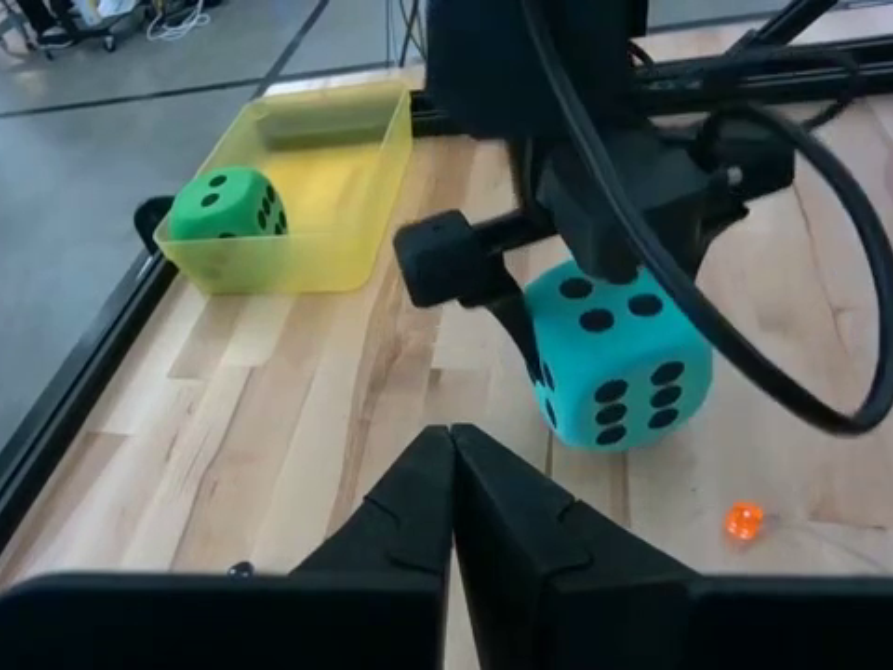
If both were identical tools, which would look larger to this wrist camera, the teal die @ <624, 380> or the green dice @ <227, 205>?
The teal die
Would moving the gripper right in the camera's view bring it closer to the teal die @ <624, 380>?
Yes
If the robot collected items in top-down order as shown in the photo, which of the green dice @ <227, 205> or the teal die @ <624, 380> would be collected later?
The teal die
Should a planner that only sees the right half of the picture be able to grasp the teal die @ <624, 380>?
Yes
